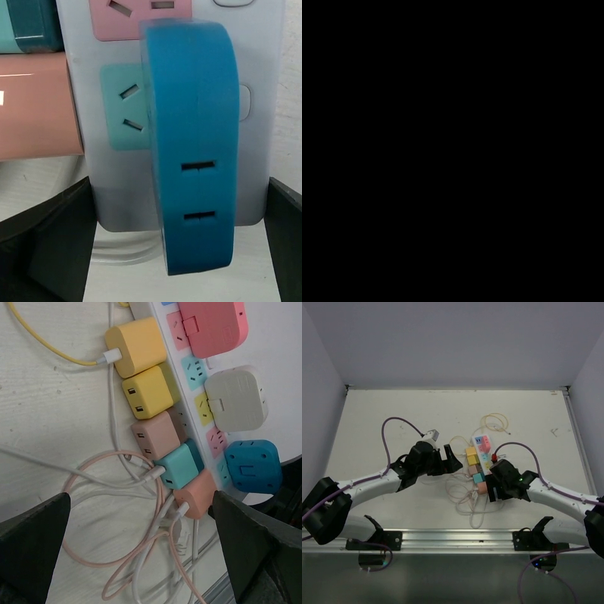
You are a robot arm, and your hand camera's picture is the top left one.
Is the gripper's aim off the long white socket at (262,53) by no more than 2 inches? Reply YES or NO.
NO.

